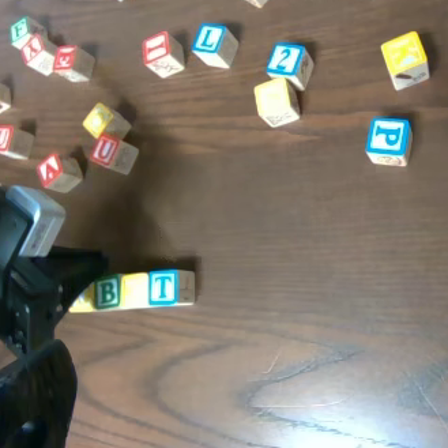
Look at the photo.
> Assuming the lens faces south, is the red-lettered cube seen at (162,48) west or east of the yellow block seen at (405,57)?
east
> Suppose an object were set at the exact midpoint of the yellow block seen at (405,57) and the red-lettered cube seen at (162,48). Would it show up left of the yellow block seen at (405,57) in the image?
yes
